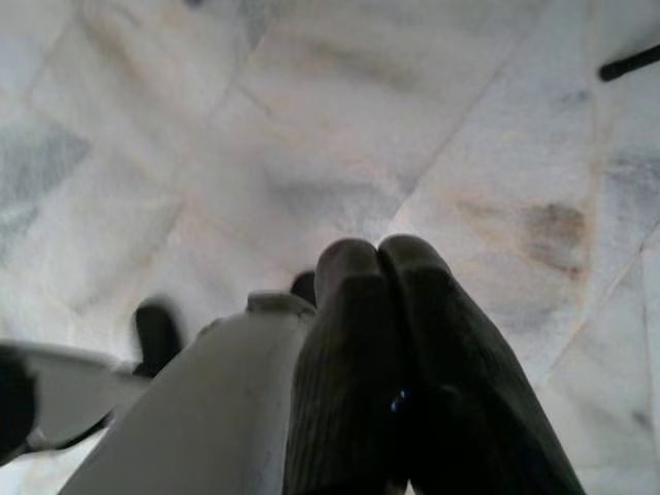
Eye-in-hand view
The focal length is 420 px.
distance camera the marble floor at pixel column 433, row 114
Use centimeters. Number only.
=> 60.1
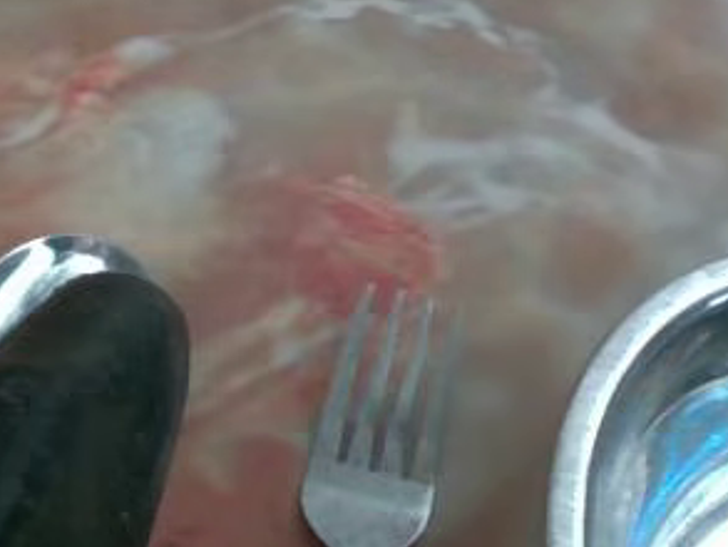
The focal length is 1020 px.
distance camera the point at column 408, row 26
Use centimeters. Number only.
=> 28.0
